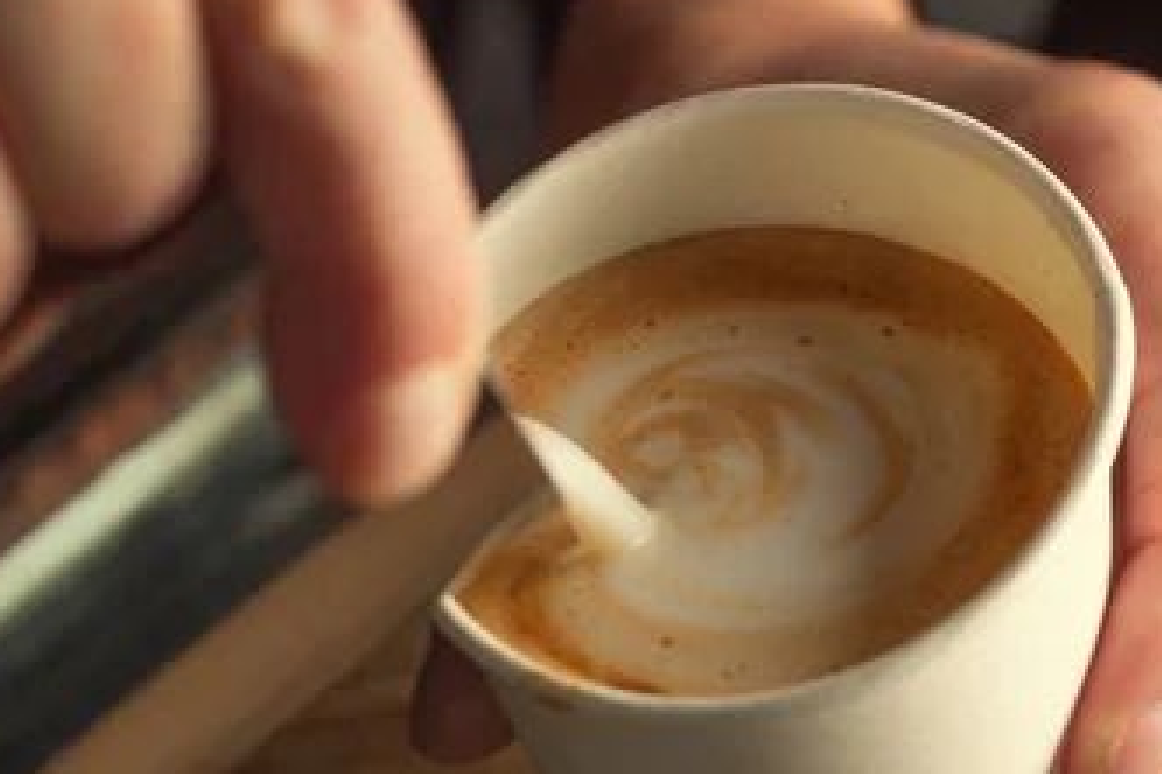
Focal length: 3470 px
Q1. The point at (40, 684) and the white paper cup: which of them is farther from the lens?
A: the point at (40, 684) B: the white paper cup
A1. B: the white paper cup

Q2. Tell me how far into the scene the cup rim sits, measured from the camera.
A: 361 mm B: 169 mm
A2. A: 361 mm

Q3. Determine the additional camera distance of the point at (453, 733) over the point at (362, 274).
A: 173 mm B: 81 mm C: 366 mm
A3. A: 173 mm

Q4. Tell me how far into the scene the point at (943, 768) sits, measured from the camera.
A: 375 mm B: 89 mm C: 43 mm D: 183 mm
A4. A: 375 mm

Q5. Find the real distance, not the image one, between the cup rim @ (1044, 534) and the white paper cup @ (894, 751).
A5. 28 mm

